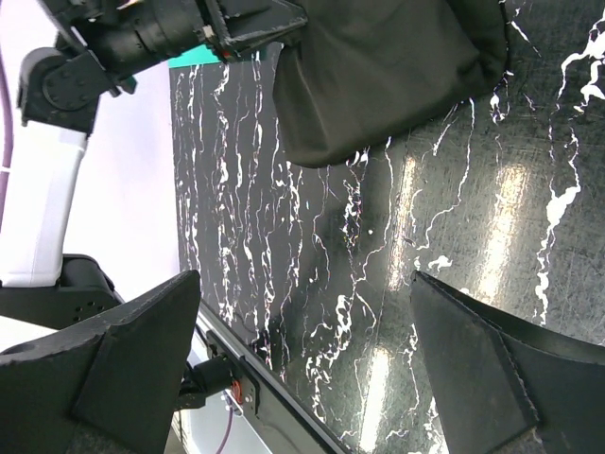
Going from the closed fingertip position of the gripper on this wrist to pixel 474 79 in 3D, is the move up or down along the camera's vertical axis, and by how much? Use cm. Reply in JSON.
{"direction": "up", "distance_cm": 12.1}

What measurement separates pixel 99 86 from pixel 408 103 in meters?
0.277

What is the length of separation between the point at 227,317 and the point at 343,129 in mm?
481

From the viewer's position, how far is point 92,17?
0.327m

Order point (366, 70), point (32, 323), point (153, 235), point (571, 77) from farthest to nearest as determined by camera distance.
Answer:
point (153, 235)
point (32, 323)
point (366, 70)
point (571, 77)

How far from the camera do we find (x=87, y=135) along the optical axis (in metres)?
0.355

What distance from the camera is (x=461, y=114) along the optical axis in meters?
0.281

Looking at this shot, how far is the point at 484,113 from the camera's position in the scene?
0.878 feet

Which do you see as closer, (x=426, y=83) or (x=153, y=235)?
(x=426, y=83)

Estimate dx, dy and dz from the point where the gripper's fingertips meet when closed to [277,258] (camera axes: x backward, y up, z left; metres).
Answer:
(-0.376, -0.020, 0.039)

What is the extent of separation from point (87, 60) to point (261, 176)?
0.815 feet

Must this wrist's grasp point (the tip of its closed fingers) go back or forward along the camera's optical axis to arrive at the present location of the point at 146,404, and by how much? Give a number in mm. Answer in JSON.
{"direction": "back", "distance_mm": 49}

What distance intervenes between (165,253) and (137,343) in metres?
0.828

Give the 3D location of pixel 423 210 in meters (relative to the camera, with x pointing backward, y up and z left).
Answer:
(-0.322, 0.018, -0.102)

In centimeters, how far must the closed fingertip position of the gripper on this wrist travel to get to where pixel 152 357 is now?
6.3

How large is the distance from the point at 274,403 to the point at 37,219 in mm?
429

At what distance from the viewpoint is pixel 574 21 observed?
218mm

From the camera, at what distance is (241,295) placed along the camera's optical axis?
63.5cm

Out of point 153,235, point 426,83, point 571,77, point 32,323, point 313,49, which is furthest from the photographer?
point 153,235

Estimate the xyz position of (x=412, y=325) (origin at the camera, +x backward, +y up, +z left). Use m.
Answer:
(-0.352, -0.090, -0.101)

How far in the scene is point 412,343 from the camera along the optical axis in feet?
1.167

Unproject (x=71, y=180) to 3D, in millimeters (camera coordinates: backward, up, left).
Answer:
(-369, 51, 236)

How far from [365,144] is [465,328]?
10.27 inches

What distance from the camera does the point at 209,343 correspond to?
2.486ft

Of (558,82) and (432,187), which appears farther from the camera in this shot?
(432,187)

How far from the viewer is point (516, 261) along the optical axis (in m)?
0.267

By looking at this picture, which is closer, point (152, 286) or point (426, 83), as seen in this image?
point (426, 83)
